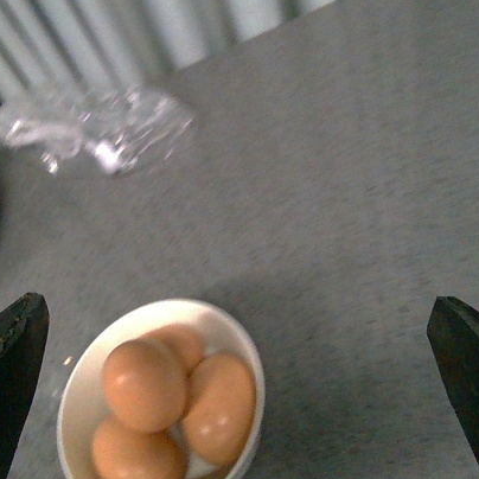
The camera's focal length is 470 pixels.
State the lateral offset of the round white bowl located at (83, 410) with respect to the gripper tips.
=> left: 0.071 metres
What's the camera depth reading for the round white bowl located at (83, 410)?
=> 0.274 metres
In the gripper frame, how far must I translate up or down so I'm aligned with the round white bowl located at (83, 410)?
=> down: 0.172 metres
